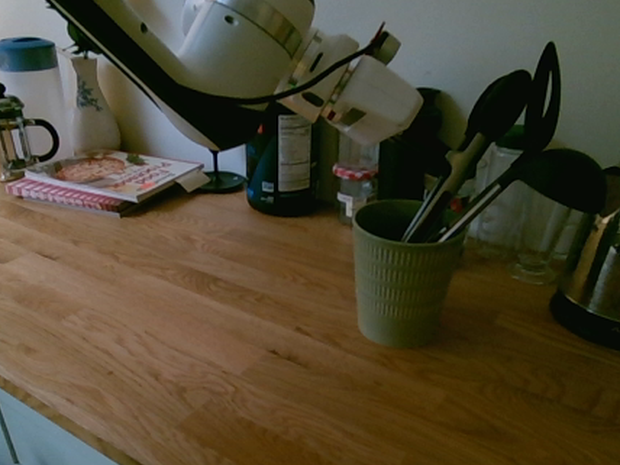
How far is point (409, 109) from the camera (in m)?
0.54
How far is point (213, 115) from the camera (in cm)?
50.2
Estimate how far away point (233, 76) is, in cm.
49.8
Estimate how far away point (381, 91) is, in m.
0.54
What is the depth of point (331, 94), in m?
0.55
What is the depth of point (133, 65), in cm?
45.2
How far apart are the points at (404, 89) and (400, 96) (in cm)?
0.8
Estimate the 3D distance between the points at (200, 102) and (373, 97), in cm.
16.5
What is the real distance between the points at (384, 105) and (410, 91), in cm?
2.7
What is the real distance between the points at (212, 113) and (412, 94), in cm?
19.1
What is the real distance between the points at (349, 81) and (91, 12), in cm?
24.3
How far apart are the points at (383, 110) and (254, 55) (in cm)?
13.2
